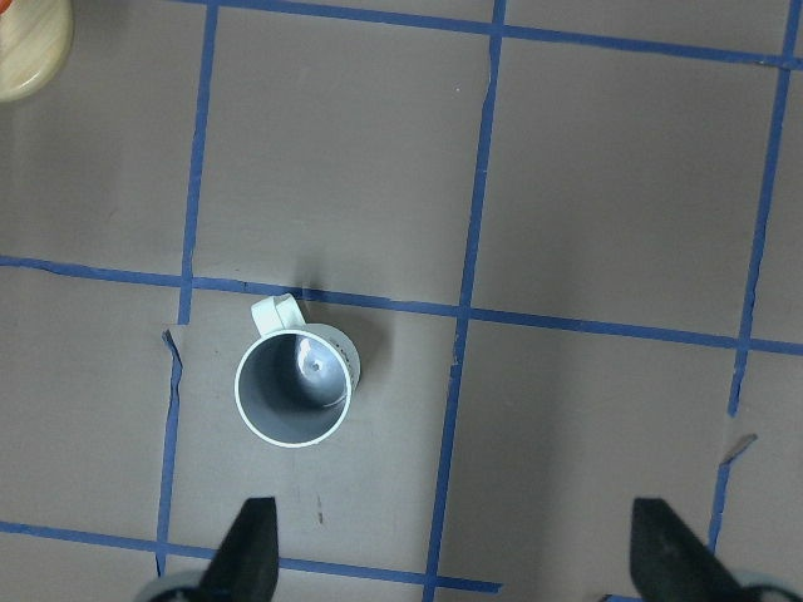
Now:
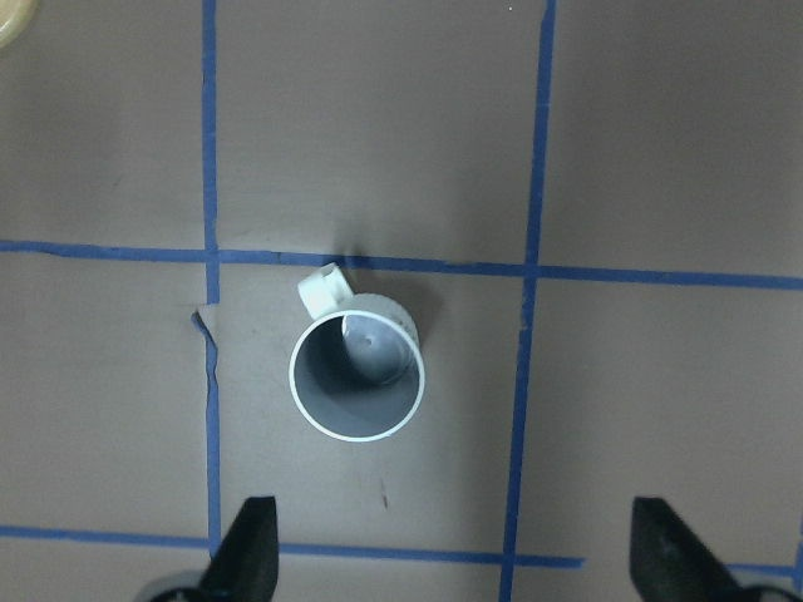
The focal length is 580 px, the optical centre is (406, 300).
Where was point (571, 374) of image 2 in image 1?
[496, 408]
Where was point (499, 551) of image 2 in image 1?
[423, 571]
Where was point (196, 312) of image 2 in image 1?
[167, 331]
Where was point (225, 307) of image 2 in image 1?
[193, 328]
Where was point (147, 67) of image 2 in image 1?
[148, 119]
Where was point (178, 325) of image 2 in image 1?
[151, 341]
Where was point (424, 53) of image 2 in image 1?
[381, 124]
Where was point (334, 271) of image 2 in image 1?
[289, 300]
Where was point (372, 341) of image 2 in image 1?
[319, 367]
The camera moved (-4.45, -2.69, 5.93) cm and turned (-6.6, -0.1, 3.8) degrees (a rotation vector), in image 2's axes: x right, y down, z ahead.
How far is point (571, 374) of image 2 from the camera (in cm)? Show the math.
Match in image 1: (496, 408)
Lens distortion: small
Corrected for the turn = (496, 408) rotated by (6.6, 0.1, -3.8) degrees = (500, 334)
Parallax in x = 500 − 571 = -71 px
Pixels from centre = 500 − 406 = 94 px
Depth = (focal length × move right − pixels from centre × move ahead) / parallax = (580 × (-4.45) − 94 × 5.93) / (-71) = (-2581 − 557.42) / (-71) = -3138.42 / (-71) = 44.2 cm
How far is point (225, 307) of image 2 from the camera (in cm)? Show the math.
Match in image 1: (193, 328)
Lens distortion: small
Corrected for the turn = (193, 328) rotated by (6.6, 0.1, -3.8) degrees = (194, 275)
Parallax in y = 275 − 307 = -32 px
Pixels from centre = 275 − 300 = -25 px
Depth = (focal length × move down − pixels from centre × move ahead) / parallax = (580 × (-2.69) − (-25) × 5.93) / (-32) = (-1560.2 − (-148.25)) / (-32) = -1411.95 / (-32) = 44.1 cm
